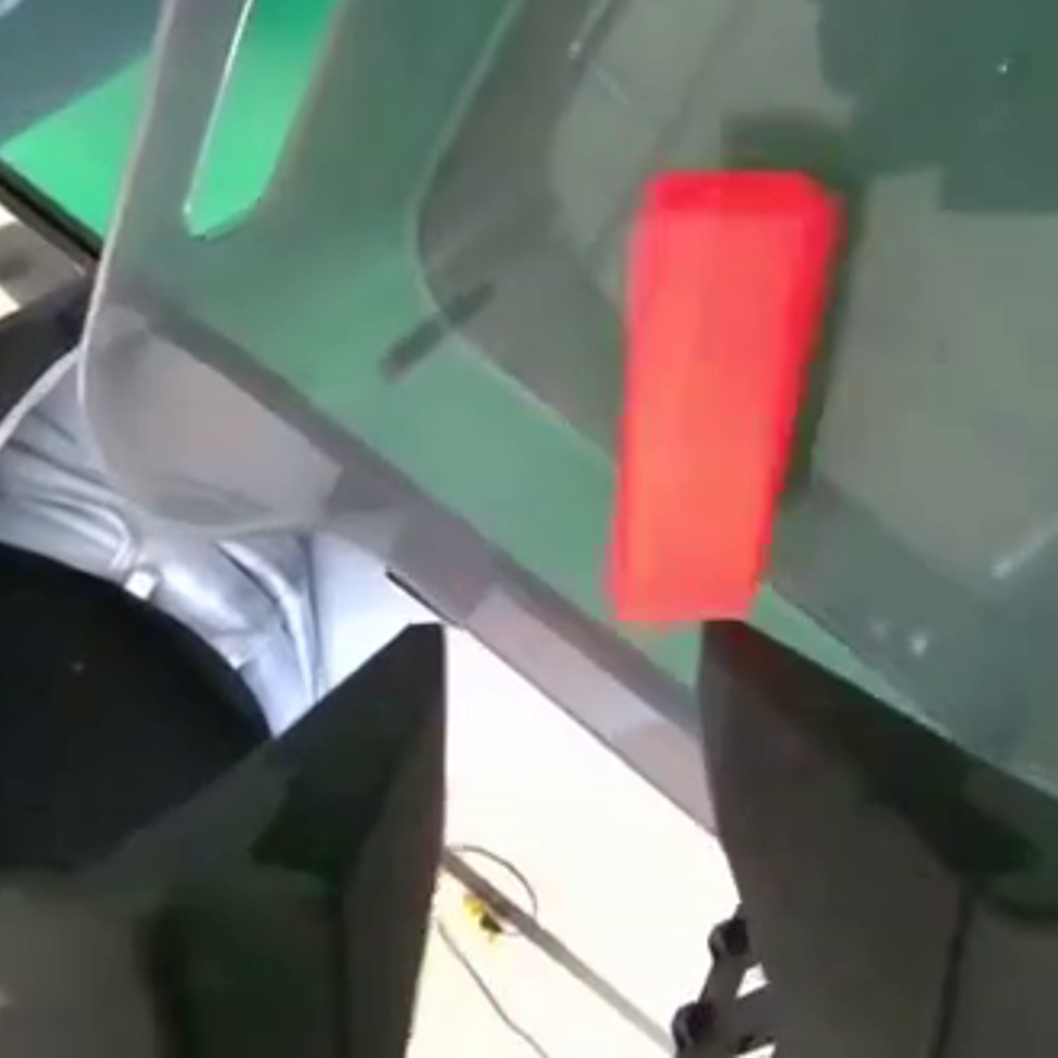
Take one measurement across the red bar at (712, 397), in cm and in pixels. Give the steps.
Real span ≈ 3.3 cm
Endpoints: (624, 391), (803, 404)
Apparent span = √((803 - 624)² + (404 - 391)²) = 179 px
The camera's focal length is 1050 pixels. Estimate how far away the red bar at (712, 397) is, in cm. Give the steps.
Depth = focal length × real span / apparent span = 1050 × 3.3 / 179 = 19.4 cm
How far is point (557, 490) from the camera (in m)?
0.236
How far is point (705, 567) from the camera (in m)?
0.216
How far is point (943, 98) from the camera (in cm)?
16.3
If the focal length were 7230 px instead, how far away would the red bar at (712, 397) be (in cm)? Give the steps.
Depth = focal length × real span / apparent span = 7230 × 3.3 / 179 = 133.3 cm
